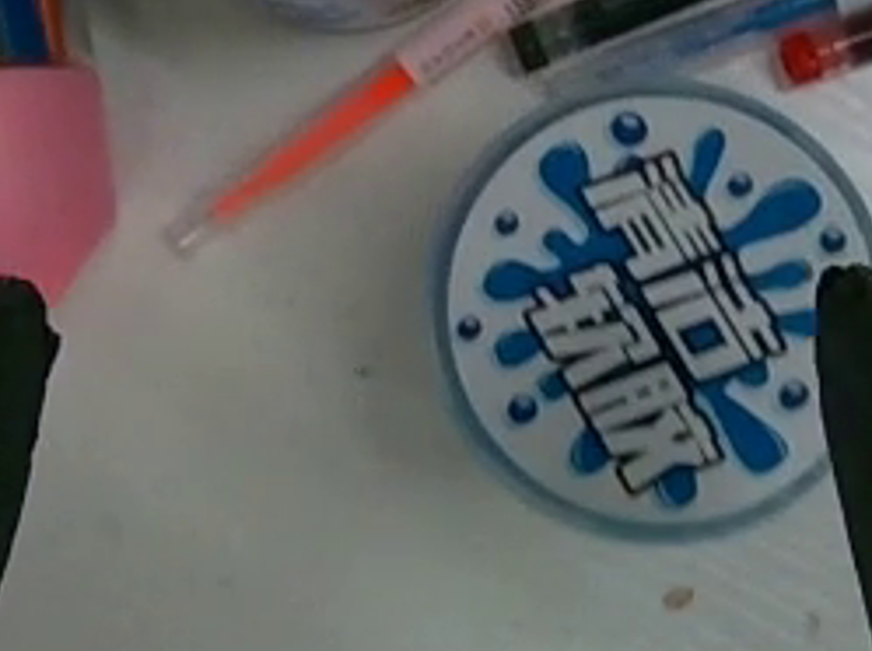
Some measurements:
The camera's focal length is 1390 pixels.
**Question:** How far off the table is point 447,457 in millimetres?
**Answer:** 0

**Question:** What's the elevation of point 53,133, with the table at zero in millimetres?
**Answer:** 28

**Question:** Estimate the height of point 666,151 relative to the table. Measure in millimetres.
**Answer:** 68

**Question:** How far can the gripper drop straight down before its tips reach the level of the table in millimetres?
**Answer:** 108

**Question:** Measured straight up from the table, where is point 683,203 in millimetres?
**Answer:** 68

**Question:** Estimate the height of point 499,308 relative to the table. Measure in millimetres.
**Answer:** 68

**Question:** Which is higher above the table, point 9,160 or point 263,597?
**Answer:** point 9,160

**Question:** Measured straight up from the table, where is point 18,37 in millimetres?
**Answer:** 34

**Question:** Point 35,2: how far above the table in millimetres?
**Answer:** 32

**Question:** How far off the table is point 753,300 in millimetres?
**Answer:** 68

